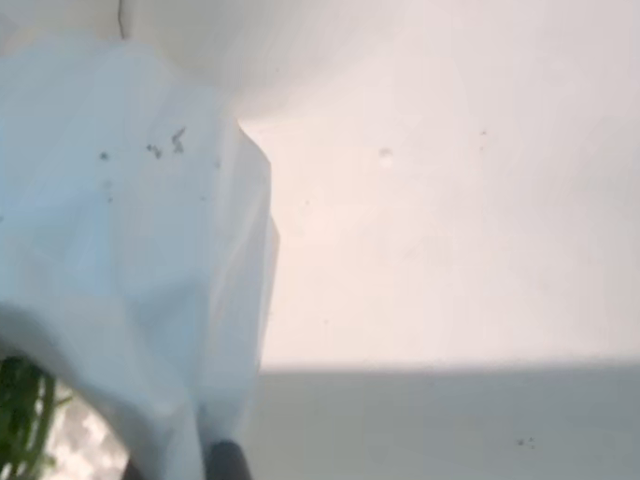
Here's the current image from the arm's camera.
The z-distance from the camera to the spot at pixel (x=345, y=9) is 7.7 inches.
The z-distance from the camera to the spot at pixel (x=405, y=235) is 8.4 inches.
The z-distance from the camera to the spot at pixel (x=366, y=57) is 7.8 inches.
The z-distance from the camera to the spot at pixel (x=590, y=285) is 8.2 inches.
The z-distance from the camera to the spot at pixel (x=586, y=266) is 8.2 inches.
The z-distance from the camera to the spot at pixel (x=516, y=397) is 8.8 inches.
